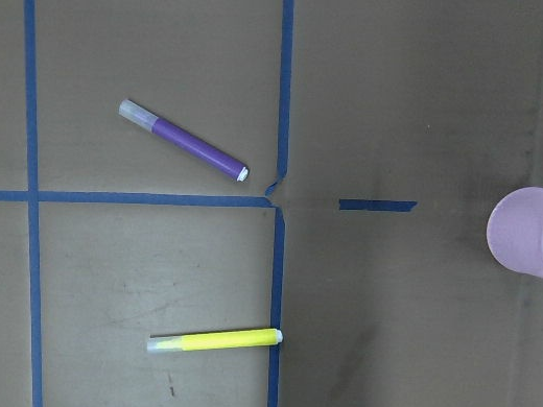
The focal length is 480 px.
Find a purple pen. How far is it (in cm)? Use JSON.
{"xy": [132, 112], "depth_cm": 45.2}
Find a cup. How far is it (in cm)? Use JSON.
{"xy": [530, 223], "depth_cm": 38.8}
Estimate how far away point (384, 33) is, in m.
0.443
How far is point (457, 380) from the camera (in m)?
0.483
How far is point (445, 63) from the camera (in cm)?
44.5
